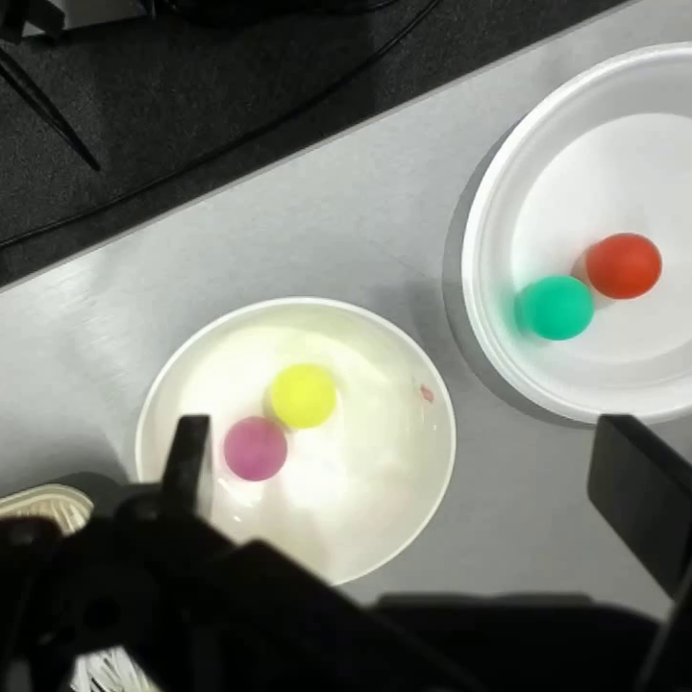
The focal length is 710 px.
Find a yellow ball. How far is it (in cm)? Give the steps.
Location: (303, 395)
Endpoints: (302, 362), (302, 430)
Span in the image = 430 - 362 = 68 px
Real span ≈ 4.0 cm
Depth = focal length * real span / span in the image = 710 * 4.0 / 68 = 41.8 cm
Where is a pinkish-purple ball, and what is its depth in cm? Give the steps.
Location: (255, 449)
Endpoints: (254, 416), (254, 481)
Span in the image = 481 - 416 = 65 px
Real span ≈ 4.0 cm
Depth = focal length * real span / span in the image = 710 * 4.0 / 65 = 43.7 cm
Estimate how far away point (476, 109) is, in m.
0.415
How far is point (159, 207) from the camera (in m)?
1.213
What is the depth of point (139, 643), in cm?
11.5
